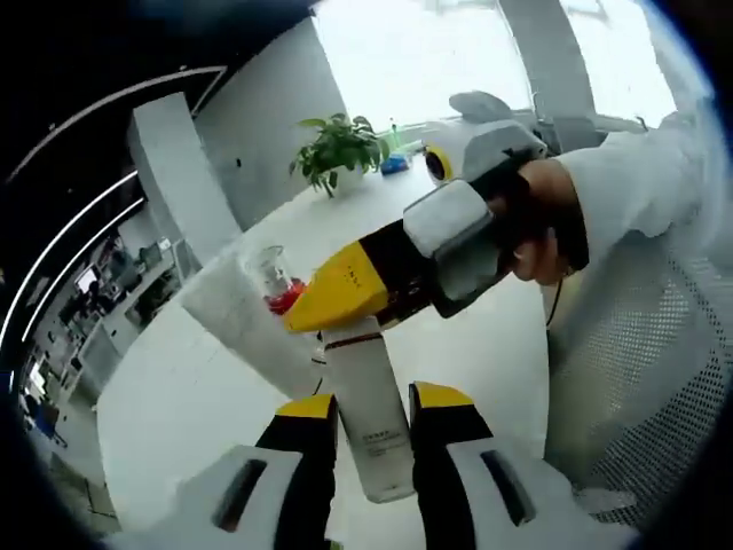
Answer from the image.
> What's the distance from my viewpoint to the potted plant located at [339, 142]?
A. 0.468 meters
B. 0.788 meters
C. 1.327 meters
B.
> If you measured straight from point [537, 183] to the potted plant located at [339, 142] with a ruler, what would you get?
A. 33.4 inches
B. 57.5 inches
A.
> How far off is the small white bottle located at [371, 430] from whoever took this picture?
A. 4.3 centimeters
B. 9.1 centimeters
B.
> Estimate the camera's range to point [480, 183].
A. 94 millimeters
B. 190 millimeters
A.
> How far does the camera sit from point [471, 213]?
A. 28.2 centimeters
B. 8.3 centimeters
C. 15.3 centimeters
B.
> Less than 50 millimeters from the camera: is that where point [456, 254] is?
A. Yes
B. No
B.
